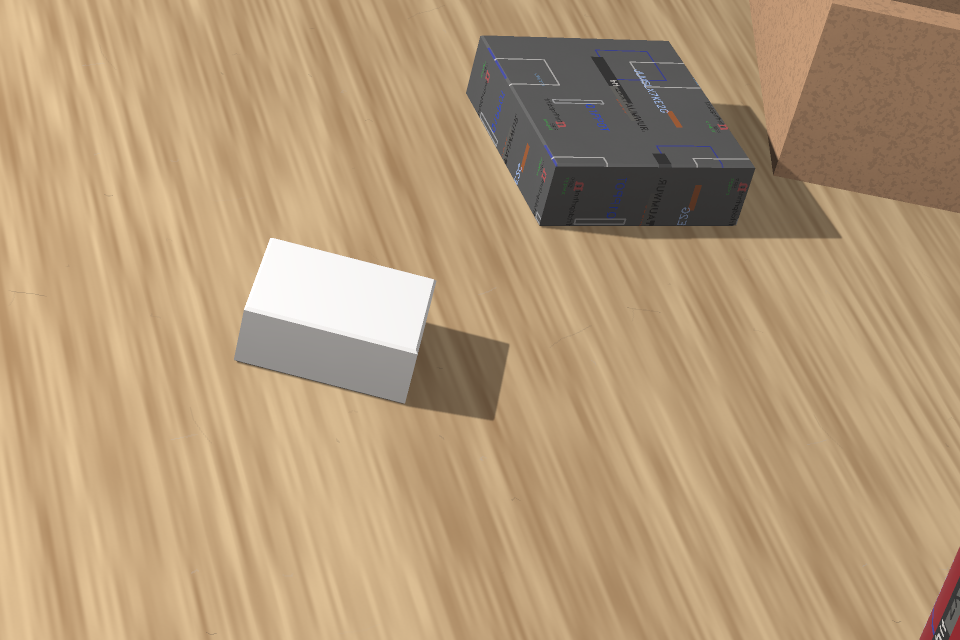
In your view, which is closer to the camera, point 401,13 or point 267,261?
point 267,261

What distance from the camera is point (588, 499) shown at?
76.3 centimetres

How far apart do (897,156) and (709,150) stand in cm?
8.6

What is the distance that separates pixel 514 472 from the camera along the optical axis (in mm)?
766

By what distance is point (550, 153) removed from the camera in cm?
87.1

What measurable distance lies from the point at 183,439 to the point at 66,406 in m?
0.036

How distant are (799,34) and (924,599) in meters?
0.269

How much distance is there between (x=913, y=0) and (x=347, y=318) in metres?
0.411

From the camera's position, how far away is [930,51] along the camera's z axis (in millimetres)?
913

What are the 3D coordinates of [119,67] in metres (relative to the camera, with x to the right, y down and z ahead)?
(-0.130, -0.091, 0.905)

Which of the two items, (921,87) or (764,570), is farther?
(921,87)

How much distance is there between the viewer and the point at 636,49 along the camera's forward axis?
94.5cm

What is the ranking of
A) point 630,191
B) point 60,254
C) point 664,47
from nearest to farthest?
point 60,254 < point 630,191 < point 664,47

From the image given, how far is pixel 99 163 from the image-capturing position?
85.2cm

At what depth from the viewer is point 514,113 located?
0.899 meters

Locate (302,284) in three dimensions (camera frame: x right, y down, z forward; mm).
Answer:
(-55, -11, 784)

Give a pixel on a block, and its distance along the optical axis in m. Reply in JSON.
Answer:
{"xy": [335, 320], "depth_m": 0.772}

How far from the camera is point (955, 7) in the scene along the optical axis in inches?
42.92
